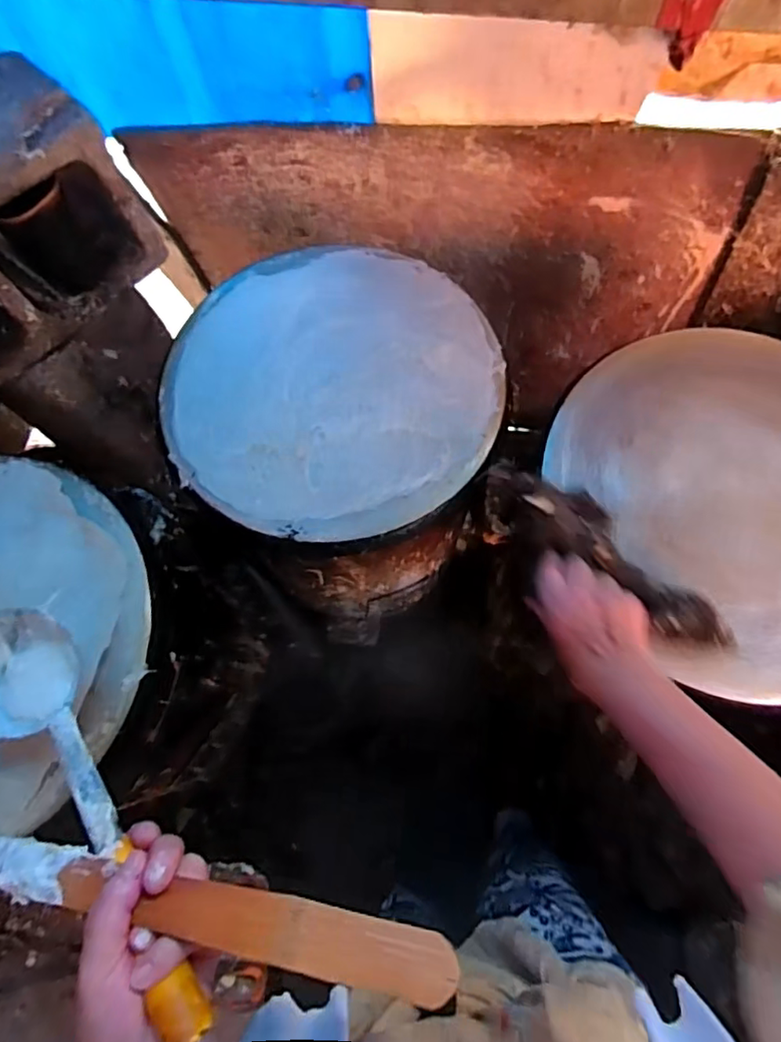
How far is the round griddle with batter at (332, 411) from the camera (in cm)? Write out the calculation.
Edges: (159, 393), (505, 393)
True size ≈ 37.8 cm
Apparent size = 505 - 159 = 346 px
Focal length ≈ 570 px
Distance from the camera = focal length * true size / apparent size = 570 * 37.8 / 346 = 62.3 cm
